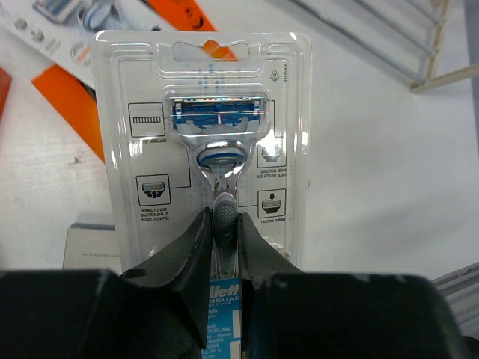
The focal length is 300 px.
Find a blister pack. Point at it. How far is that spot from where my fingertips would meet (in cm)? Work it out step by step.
Where the fingertips would meet: pixel (228, 216), depth ≈ 14.9 cm
Blister pack: pixel (203, 131), depth ≈ 13.5 cm
Ahead = object depth - fingertip depth = 13.5 - 14.9 = -1.4 cm
Right of the fingertips ≈ -1.1 cm
Down from the fingertips ≈ -4.1 cm
Total distance = √(ahead² + right² + down²) = √((-1.4)² + (-1.1)² + (-4.1)²) = 4.5 cm
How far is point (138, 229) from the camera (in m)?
0.146
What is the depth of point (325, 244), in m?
0.444
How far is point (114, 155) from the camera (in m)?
0.135
